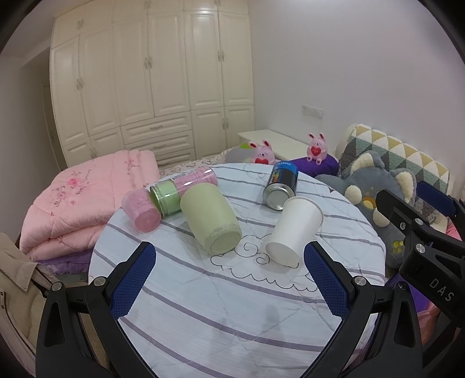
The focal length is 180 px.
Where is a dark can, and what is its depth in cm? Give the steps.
Pixel: (281, 185)
Endpoints: (268, 180), (295, 191)
Span in pixels = √((295 − 268)² + (191 − 180)²) = 29 px
Real span ≈ 5.6 cm
Depth = focal length × real span / span in pixels = 180 × 5.6 / 29 = 34.8 cm
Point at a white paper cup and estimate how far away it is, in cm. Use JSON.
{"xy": [301, 219], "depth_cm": 23.1}
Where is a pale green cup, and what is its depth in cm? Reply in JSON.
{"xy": [212, 221], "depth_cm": 24.7}
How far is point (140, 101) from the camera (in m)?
1.507
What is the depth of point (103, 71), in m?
1.155
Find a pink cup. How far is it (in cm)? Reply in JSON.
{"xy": [138, 205], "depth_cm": 29.1}
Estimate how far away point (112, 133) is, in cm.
153.2
